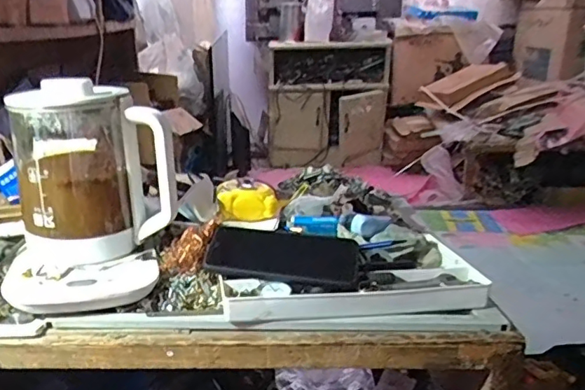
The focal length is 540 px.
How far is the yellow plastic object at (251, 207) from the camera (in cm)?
66.4
